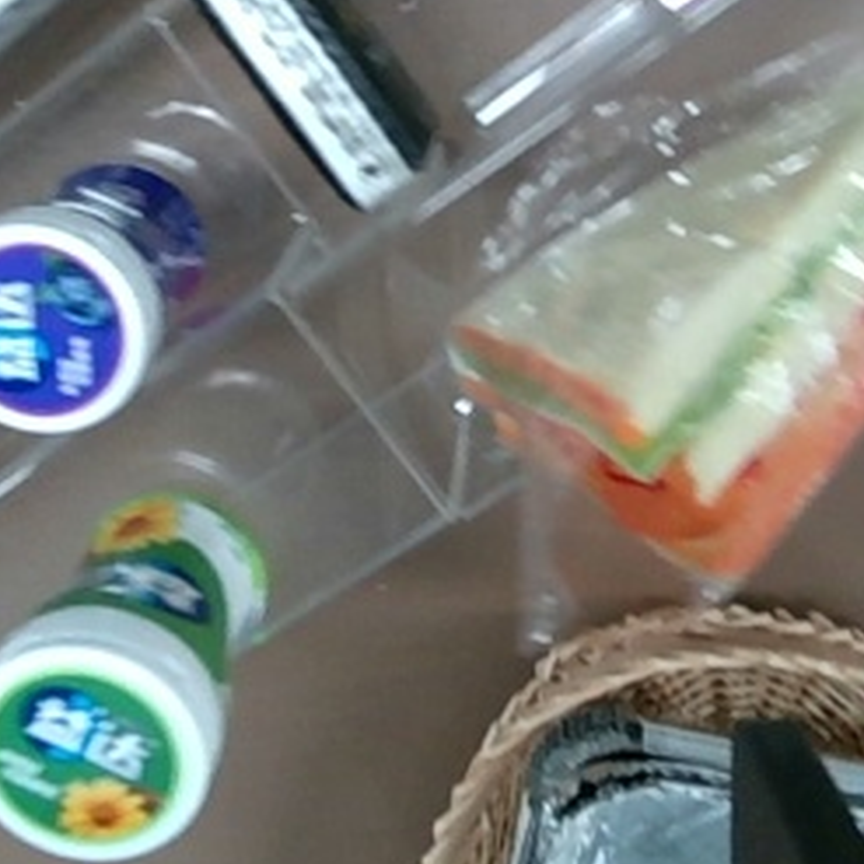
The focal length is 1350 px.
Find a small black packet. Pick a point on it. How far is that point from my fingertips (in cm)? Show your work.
Where the fingertips would meet: at (350, 734), depth: about 15.5 cm
Small black packet: at (344, 96), depth: about 33.8 cm
Forward = object depth - fingertip depth = 33.8 - 15.5 = 18.3 cm
Right of the fingertips: about -1.3 cm
Down from the fingertips: about -9.7 cm
Straight-line distance = sqrt(forward^2 + right^2 + down^2) = sqrt(18.3^2 + (-1.3)^2 + (-9.7)^2) = 20.8 cm
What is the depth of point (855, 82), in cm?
30.6
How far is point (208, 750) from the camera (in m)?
0.292
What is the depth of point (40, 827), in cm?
29.7
